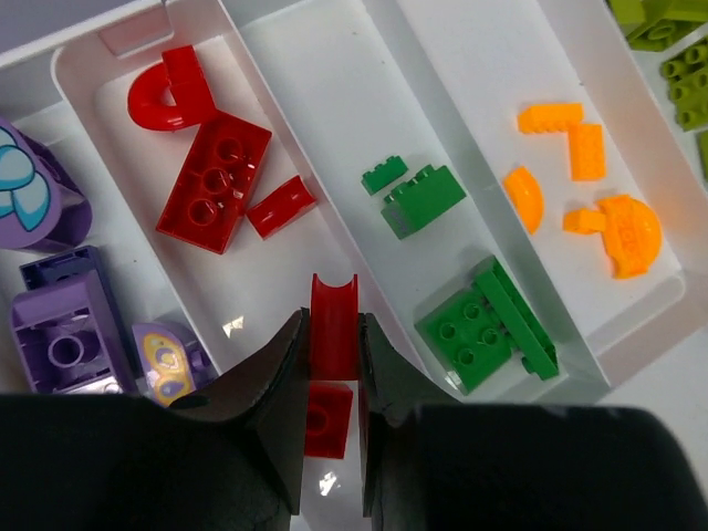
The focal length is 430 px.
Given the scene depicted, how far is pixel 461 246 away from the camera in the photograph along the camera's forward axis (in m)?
0.243

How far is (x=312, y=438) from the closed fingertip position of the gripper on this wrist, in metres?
0.082

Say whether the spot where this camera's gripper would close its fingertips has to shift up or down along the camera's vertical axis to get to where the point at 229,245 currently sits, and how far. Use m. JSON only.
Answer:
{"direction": "up", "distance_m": 0.029}

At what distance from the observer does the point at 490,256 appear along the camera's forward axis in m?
0.243

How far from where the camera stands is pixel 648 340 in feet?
0.784

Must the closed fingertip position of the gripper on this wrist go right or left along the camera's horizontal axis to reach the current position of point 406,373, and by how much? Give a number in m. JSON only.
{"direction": "right", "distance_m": 0.017}

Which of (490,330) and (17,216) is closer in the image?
(17,216)

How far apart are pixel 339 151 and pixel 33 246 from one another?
15.0 centimetres

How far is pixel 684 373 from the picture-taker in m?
0.265

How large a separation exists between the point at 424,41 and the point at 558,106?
0.085 metres

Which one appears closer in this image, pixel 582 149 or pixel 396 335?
pixel 396 335

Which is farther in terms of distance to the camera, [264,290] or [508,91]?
[508,91]

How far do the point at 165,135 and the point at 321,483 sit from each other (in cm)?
19.5

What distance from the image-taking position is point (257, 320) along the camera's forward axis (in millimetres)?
222

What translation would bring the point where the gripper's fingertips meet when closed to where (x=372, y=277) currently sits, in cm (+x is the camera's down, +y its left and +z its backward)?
(-1.3, -1.5, -5.7)

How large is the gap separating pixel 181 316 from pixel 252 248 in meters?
0.049

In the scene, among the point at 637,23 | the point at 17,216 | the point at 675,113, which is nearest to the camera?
the point at 17,216

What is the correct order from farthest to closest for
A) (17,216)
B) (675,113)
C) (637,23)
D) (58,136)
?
(675,113), (637,23), (58,136), (17,216)

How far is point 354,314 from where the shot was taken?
0.453 feet

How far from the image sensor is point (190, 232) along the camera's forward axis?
20.0 centimetres

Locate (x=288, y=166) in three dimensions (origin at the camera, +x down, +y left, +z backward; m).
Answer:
(-0.054, 0.034, -0.229)

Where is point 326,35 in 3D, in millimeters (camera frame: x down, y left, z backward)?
(-129, 14, -239)

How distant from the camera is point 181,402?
0.074 metres

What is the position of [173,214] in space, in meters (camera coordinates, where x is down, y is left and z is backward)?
(-0.025, 0.083, -0.199)

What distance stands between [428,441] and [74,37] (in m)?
0.225

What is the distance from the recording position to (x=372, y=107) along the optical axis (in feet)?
0.790

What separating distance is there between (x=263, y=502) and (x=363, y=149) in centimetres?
19.8
